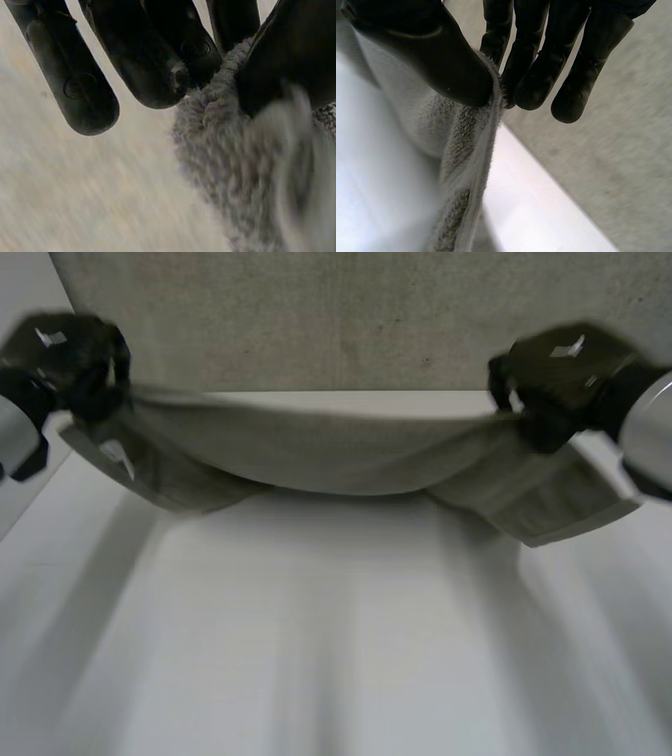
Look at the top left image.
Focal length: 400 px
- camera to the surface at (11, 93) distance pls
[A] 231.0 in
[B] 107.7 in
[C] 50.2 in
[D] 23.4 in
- [D]
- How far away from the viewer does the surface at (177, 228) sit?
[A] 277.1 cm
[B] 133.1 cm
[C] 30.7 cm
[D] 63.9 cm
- [D]
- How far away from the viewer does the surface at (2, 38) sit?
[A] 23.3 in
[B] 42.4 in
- [A]
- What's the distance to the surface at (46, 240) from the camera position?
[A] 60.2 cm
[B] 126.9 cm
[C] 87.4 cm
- [A]
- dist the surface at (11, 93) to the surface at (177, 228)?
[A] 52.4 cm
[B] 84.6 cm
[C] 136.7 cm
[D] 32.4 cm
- [D]
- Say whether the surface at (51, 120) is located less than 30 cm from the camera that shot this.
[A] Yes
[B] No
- [B]
